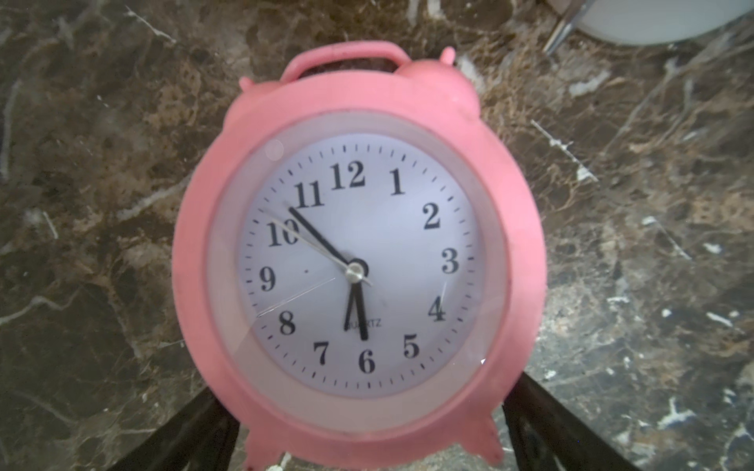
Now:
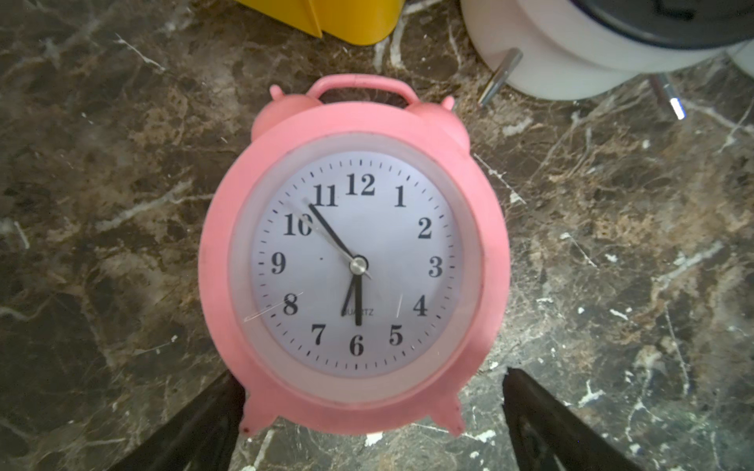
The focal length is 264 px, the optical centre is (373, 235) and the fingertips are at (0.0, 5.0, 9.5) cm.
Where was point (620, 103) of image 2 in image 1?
[737, 43]
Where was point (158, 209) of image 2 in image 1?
[176, 196]
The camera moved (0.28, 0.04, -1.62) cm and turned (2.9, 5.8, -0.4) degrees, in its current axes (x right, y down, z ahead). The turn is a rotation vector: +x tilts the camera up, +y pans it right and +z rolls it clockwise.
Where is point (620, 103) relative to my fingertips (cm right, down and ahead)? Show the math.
Match in image 1: (737, 43)
Lens distortion: small
Without the rotation = (737, 43) rotated by (-2.9, -5.8, 0.4) degrees = (660, 85)
Disparity in x = 660 − 620 = 40 px
Pixels from centre = 660 − 373 = 287 px
Depth = (focal length × move right − pixels from centre × move ahead) / disparity = (264 × 0.28 − 287 × (-1.62)) / 40 = (73.92 − (-464.94)) / 40 = 538.86 / 40 = 13.5 cm
Right of the camera ≈ 12.7 cm
Down from the camera ≈ -6.3 cm
From the fingertips = (right, down, depth) − fingertips = (12.7, -6.3, 13.5) − (0.0, 5.0, 9.5) = (12.7, -11.3, 4.0) cm
If I closed now, would that point be between the fingertips? no
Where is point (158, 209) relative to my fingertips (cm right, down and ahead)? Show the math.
Match in image 1: (176, 196)
Lens distortion: small
Without the rotation = (176, 196) rotated by (-2.9, -5.8, 0.4) degrees = (133, 205)
Disparity in x = 133 − 158 = -25 px
Pixels from centre = 133 − 373 = -240 px
Depth = (focal length × move right − pixels from centre × move ahead) / disparity = (264 × 0.28 − (-240) × (-1.62)) / (-25) = (73.92 − 388.8) / (-25) = -314.88 / (-25) = 12.6 cm
Right of the camera = (x − centre x) × depth / focal length = (158 − 373) × 12.6 / 264 = -10.3 cm
Down from the camera = (y − centre y) × depth / focal length = (209 − 235) × 12.6 / 264 = -1.2 cm
From the fingertips = (right, down, depth) − fingertips = (-10.3, -1.2, 12.6) − (0.0, 5.0, 9.5) = (-10.3, -6.2, 3.1) cm
If I closed now, would that point be between the fingertips? no
